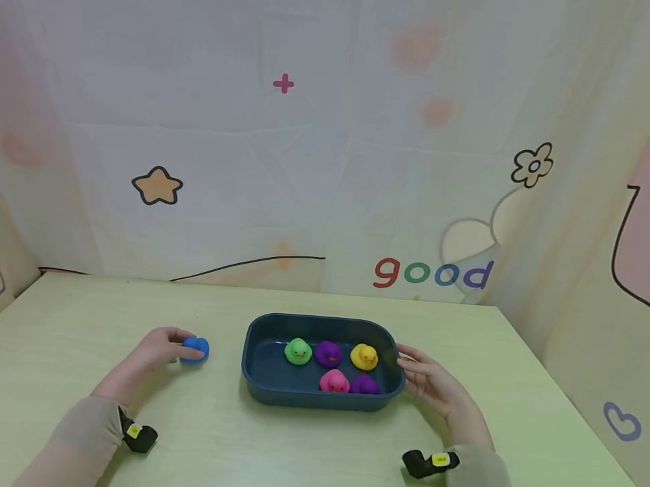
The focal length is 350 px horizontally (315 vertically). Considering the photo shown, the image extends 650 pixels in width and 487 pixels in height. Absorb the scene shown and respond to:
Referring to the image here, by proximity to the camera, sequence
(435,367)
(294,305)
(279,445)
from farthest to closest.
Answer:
(294,305) → (435,367) → (279,445)

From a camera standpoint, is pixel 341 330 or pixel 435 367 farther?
pixel 341 330

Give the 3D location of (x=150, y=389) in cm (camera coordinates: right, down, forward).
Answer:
(-25.2, 23.5, 48.0)

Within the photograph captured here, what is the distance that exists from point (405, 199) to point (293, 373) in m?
0.41

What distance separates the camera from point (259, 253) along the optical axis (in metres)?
0.73

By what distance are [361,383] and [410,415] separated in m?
0.09

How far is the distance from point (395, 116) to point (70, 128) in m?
0.57

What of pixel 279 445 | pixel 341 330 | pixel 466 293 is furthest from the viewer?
pixel 466 293

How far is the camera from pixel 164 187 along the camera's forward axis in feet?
2.04

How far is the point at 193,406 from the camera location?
0.50m

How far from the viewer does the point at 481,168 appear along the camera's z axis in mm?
682

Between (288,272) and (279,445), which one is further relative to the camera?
(288,272)

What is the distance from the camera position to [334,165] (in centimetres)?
65.5

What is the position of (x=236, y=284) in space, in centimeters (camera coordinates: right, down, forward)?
(-19.5, 9.9, 75.0)

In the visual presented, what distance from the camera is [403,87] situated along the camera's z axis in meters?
0.61

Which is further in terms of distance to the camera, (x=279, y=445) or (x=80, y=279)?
(x=80, y=279)

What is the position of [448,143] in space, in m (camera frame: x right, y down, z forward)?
(0.222, -0.203, 0.656)

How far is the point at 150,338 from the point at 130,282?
27.0cm

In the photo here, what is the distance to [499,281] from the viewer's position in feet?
2.62

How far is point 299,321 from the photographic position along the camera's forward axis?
2.121ft

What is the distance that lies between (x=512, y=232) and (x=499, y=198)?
0.09m

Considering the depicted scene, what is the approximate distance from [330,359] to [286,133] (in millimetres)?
444

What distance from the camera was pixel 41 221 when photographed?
0.64 m
